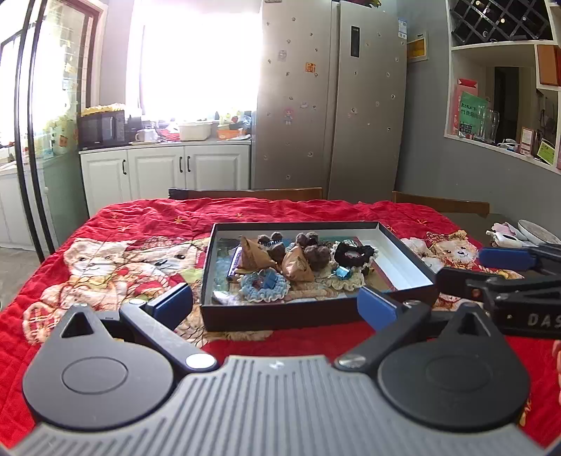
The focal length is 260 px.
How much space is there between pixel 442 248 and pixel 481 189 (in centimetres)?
78.2

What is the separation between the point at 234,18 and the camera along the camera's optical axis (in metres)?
1.692

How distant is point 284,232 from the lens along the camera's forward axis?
47.5 cm

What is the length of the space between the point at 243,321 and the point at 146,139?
1864 millimetres

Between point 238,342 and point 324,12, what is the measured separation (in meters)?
1.607

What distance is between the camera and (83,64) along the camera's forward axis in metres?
1.449

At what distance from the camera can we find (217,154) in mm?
1730

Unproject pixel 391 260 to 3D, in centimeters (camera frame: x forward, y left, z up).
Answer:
(42.9, -20.1, -6.7)

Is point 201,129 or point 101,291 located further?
point 201,129

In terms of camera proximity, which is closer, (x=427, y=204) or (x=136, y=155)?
(x=427, y=204)

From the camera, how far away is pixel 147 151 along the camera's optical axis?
164.5cm

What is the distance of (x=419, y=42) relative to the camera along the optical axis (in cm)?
117.8

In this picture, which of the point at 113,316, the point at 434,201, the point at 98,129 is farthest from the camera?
the point at 98,129

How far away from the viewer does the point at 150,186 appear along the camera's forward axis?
5.738 ft

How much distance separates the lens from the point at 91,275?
0.333 meters

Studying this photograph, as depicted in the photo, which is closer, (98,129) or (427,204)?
(427,204)

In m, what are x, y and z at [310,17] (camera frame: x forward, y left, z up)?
(1.119, -0.180, 1.145)

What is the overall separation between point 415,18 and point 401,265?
1.745 metres

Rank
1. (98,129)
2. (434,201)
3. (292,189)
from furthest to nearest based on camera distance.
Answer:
(98,129), (434,201), (292,189)

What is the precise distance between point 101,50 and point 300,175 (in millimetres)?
2112

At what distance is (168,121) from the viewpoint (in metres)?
1.902

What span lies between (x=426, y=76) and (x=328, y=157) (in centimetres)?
83.3

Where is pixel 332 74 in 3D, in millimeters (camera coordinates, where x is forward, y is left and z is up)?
(1274, -309, 831)
